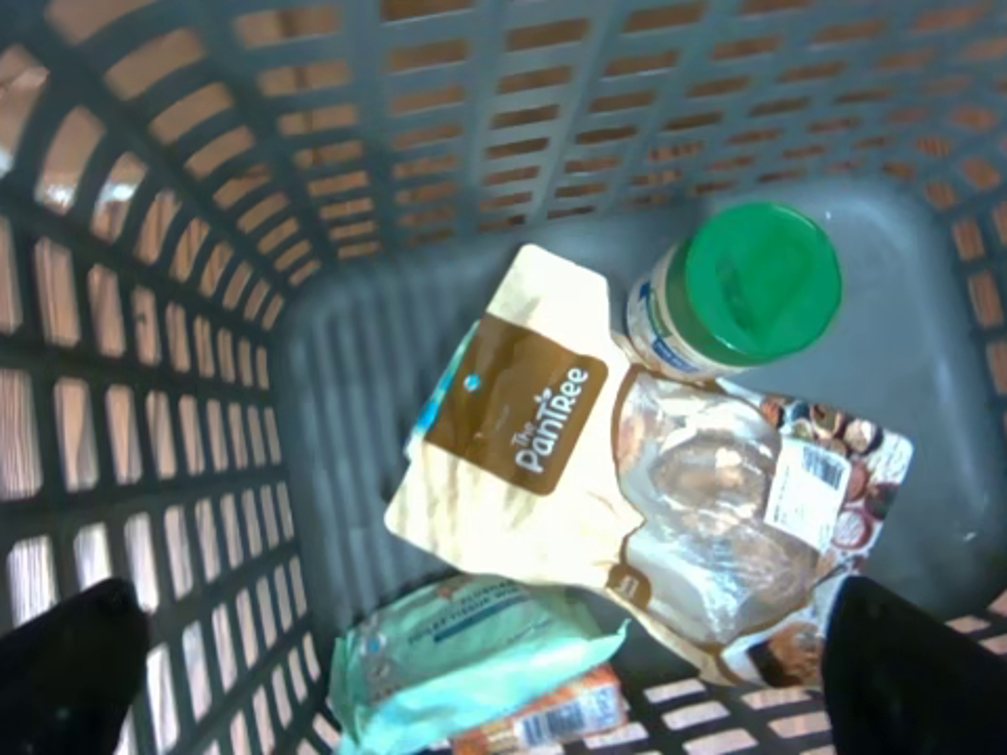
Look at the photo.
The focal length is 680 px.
Once the photo is flipped top to bottom, which side of the frame holds the basket near (164,210), left or right? -> left
With a gradient filter shading the upper part of the frame, which of the packet near (645,489) or the round green lid receives heavier shading? -> the round green lid
If this photo were placed immediately to the left of another photo, would the round green lid be closer to the join than to this photo's outer edge? -> yes
